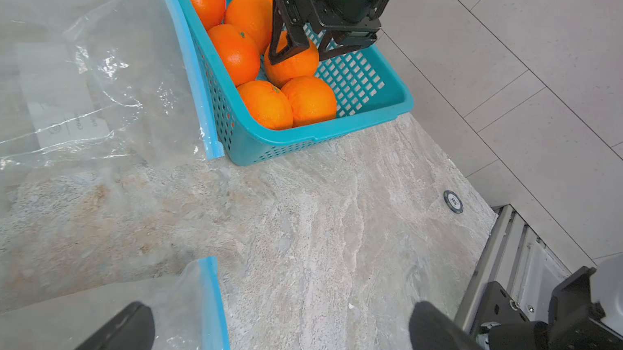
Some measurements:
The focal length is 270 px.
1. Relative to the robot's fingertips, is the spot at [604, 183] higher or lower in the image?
In the image, the spot at [604, 183] appears higher than the robot's fingertips.
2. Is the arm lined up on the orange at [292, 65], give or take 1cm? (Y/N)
N
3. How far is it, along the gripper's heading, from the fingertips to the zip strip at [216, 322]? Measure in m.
To be level with the zip strip at [216, 322], the gripper must still advance 0.074m.
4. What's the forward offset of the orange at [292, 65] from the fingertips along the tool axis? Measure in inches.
The orange at [292, 65] lies ahead of the gripper tips, along the gripper axis, by 11.1in.
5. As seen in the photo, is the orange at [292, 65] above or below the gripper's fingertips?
The orange at [292, 65] appears above the gripper's fingertips in the photo.
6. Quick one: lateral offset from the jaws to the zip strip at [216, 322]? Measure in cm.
Laterally, the zip strip at [216, 322] lies away from the gripper tips by 5.4cm to the left.
